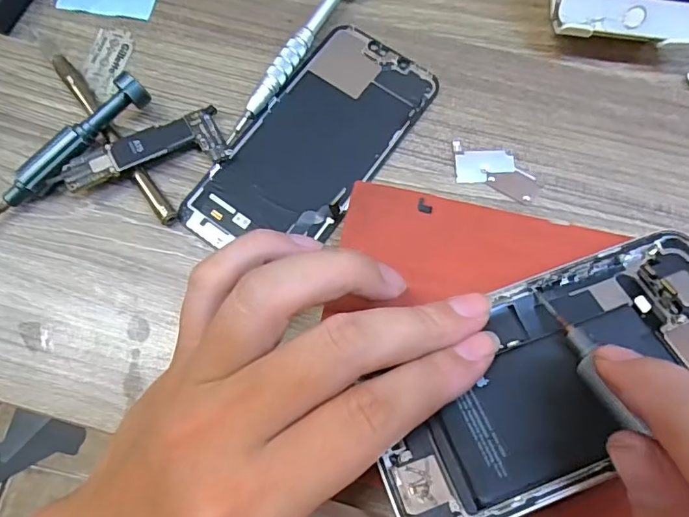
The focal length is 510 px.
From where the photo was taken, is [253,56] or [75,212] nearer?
[75,212]

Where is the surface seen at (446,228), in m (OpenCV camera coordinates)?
(0.042, -0.012, 0.212)

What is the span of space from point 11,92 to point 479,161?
0.247 m

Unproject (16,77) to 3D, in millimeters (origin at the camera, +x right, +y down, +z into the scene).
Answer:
(-174, -96, 273)

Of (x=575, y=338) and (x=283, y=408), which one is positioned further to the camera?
(x=575, y=338)

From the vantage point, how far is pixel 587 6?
25.7cm

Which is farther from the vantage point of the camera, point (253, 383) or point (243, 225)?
point (243, 225)

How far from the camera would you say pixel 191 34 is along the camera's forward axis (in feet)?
0.927

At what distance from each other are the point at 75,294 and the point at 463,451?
187 mm

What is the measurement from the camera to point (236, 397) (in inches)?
6.09

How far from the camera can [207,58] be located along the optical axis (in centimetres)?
28.0

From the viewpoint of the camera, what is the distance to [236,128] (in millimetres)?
262

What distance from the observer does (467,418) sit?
173 mm

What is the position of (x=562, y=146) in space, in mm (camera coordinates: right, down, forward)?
(113, -58, 266)

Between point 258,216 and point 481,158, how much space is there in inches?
4.60

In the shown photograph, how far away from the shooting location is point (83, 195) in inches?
10.00

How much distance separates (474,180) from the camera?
0.260 metres

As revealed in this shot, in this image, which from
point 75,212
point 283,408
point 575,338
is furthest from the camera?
point 75,212

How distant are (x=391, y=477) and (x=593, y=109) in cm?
22.0

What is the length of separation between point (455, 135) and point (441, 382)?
0.147m

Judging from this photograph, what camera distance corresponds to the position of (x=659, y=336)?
0.182 meters

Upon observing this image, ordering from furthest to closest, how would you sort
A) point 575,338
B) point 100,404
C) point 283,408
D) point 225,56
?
point 225,56 > point 100,404 > point 575,338 > point 283,408

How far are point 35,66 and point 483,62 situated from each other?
0.792ft
